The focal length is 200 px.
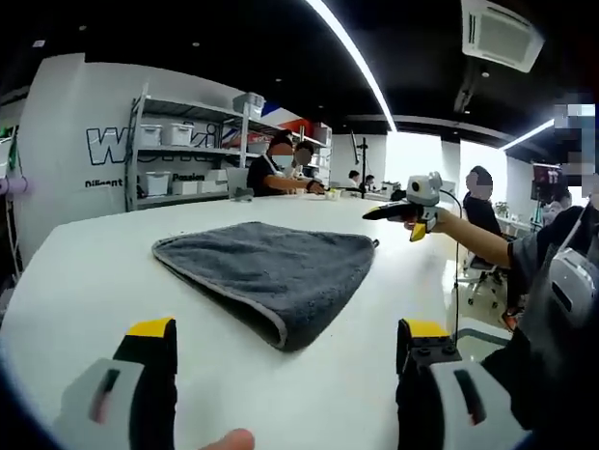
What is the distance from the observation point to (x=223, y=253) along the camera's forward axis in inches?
13.11

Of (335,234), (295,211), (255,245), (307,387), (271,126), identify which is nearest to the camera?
(307,387)

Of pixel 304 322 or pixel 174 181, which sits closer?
pixel 304 322

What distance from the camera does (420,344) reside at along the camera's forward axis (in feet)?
0.240

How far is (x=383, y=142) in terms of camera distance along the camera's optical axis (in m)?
6.238

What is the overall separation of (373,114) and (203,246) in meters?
6.212

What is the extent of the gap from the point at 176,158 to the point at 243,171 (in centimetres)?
144.5

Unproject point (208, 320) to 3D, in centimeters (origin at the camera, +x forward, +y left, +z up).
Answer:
(19.1, 10.0, -10.4)

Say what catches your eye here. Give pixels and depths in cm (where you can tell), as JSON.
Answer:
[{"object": "grey towel", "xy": [271, 270], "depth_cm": 27.3}, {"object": "white table", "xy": [78, 275]}]

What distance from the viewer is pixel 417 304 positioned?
9.25 inches

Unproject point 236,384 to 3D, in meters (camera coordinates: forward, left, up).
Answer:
(0.116, 0.048, -0.124)

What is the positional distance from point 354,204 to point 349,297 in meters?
1.295

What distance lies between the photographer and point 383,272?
342 mm

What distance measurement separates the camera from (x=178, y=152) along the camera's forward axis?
8.006 feet

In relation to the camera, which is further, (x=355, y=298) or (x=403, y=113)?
(x=403, y=113)

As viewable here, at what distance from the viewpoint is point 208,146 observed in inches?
119.52

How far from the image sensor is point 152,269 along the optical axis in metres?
0.278

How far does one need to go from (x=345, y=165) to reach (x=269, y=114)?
10.853 ft
